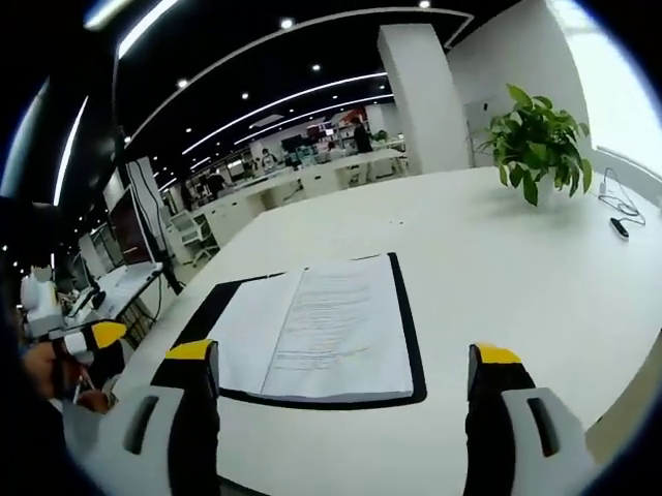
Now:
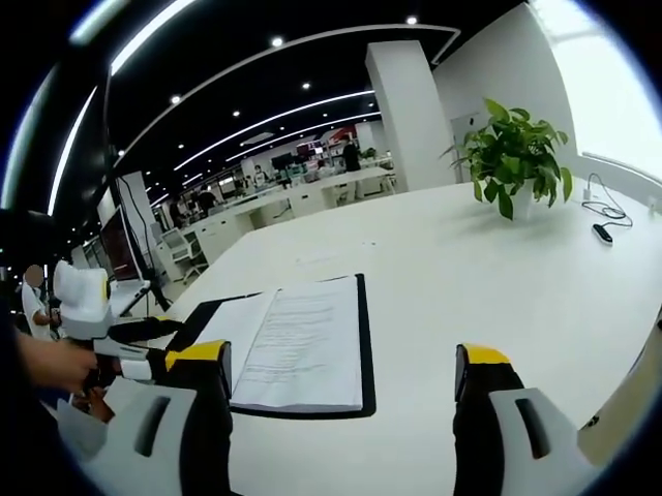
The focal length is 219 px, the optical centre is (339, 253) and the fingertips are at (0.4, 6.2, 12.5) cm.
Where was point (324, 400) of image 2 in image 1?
[372, 388]
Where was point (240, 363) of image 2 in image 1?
[269, 350]
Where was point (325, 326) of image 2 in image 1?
[363, 306]
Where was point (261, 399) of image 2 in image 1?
[299, 389]
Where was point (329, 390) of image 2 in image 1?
[376, 375]
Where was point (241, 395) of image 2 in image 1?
[275, 385]
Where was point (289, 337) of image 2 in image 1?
[324, 319]
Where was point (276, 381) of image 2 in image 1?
[315, 368]
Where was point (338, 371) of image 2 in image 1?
[384, 355]
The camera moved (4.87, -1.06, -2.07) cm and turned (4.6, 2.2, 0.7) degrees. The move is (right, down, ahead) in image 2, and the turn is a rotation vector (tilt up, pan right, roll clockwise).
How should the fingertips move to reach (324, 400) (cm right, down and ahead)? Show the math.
Same point in image 1: (372, 388)
Lens distortion: too large to triangulate
Estimated depth ≈ 21.5 cm
Right of the camera ≈ -1.7 cm
Down from the camera ≈ 17.3 cm
From the fingertips = (right, down, depth) - fingertips = (-1.7, 17.3, 21.5) - (0.4, 6.2, 12.5) = (-2.1, 11.1, 9.0) cm
Between the fingers? no
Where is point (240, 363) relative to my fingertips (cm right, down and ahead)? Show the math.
Same point in image 1: (269, 350)
Lens distortion: too large to triangulate
Estimated depth ≈ 30.1 cm
Right of the camera ≈ -16.3 cm
Down from the camera ≈ 18.0 cm
From the fingertips = (right, down, depth) - fingertips = (-16.3, 18.0, 30.1) - (0.4, 6.2, 12.5) = (-16.7, 11.8, 17.6) cm
Between the fingers? no
